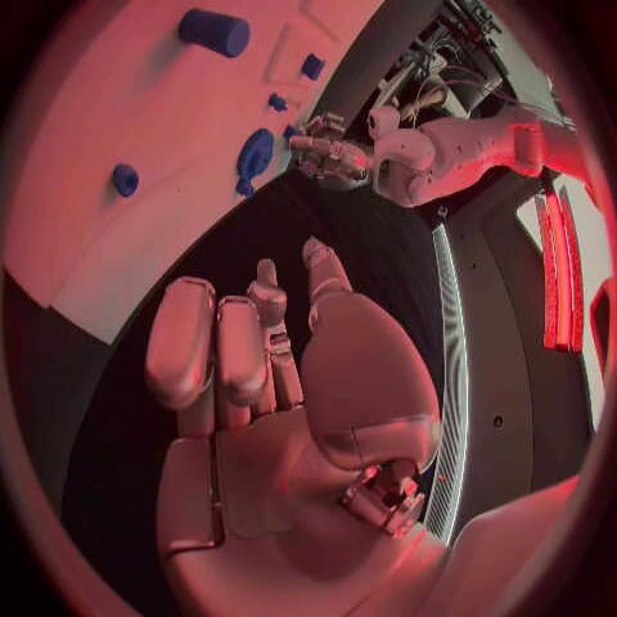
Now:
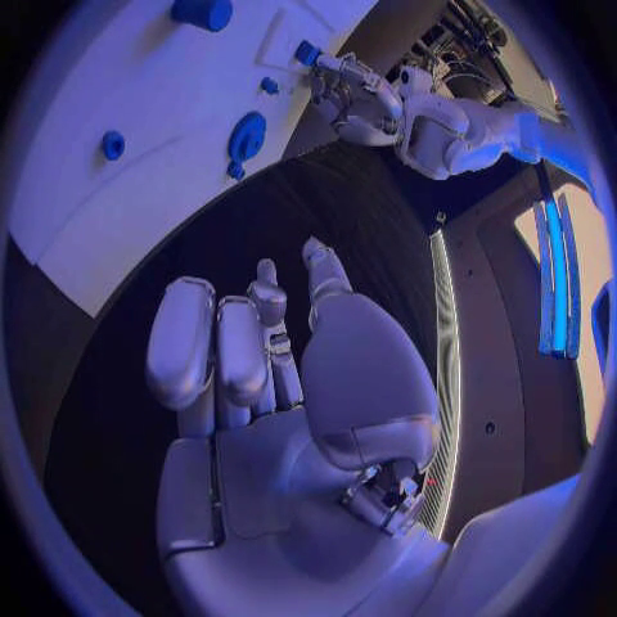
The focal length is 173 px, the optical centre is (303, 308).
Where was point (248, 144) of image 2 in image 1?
[257, 160]
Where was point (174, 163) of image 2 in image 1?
[185, 188]
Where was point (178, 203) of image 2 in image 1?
[189, 225]
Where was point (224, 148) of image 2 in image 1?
[233, 167]
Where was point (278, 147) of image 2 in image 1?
[284, 159]
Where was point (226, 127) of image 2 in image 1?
[236, 147]
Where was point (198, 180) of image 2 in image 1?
[209, 201]
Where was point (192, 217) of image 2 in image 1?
[203, 236]
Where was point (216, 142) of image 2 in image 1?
[226, 162]
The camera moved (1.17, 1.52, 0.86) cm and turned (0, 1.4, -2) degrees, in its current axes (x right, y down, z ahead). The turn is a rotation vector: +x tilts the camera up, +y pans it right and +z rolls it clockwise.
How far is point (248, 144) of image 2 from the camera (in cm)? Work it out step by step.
Match in image 1: (257, 160)
Lens distortion: too large to triangulate
Estimated depth ≈ 16.8 cm
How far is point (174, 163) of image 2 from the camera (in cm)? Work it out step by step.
Match in image 1: (185, 188)
Lens distortion: too large to triangulate
Estimated depth ≈ 11.1 cm
